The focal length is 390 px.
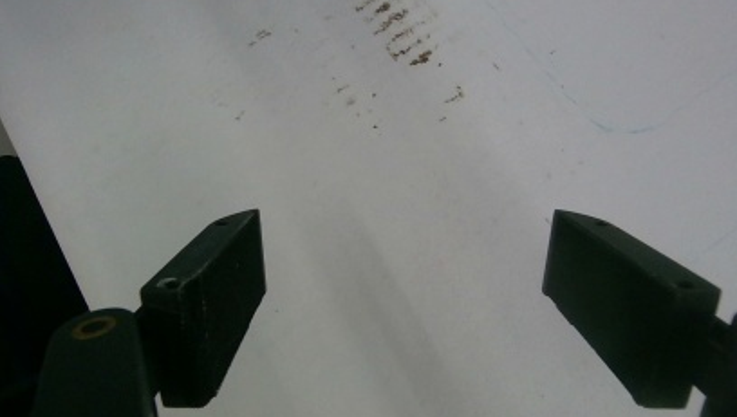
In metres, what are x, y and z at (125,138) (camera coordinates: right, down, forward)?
(-0.144, -0.042, 0.232)

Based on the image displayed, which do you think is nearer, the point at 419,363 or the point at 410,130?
the point at 419,363

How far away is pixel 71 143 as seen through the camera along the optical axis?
230 mm

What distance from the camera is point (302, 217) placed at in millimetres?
221

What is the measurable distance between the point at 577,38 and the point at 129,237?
29.8 centimetres

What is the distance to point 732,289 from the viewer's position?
0.21 metres

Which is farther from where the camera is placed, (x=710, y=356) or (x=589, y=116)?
(x=589, y=116)

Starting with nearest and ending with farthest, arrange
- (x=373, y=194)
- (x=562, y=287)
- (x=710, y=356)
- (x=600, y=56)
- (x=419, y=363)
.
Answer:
(x=710, y=356) → (x=562, y=287) → (x=419, y=363) → (x=373, y=194) → (x=600, y=56)

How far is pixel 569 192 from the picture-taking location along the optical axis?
8.90 inches

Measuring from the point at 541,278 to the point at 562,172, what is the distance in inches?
2.55

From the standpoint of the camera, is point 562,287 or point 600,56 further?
point 600,56

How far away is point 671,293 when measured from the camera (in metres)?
0.07

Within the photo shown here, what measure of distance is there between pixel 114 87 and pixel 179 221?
0.323 ft

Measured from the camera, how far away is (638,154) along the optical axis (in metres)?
0.23

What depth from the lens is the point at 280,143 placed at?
23.2 cm

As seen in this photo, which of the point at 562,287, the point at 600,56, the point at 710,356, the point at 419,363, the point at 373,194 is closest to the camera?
the point at 710,356

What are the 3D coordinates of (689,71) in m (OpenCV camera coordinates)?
(0.202, -0.087, 0.247)

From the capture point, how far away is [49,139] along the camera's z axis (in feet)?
0.76

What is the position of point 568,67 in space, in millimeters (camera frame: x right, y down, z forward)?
(126, -89, 248)

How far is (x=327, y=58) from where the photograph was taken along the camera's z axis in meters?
0.25

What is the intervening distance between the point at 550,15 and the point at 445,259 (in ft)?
0.59

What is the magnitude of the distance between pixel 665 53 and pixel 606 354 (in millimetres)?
254

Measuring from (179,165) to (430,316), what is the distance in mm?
166
